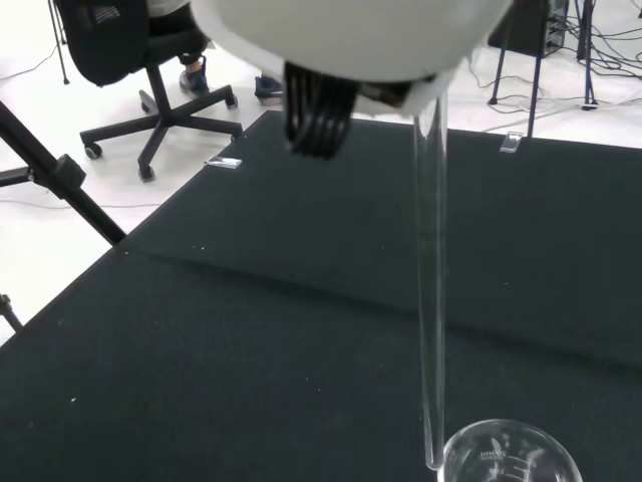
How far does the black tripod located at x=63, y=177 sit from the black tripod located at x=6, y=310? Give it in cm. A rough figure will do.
116
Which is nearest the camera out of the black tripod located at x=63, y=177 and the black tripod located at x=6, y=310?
black tripod located at x=63, y=177
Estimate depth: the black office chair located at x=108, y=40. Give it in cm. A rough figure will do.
187
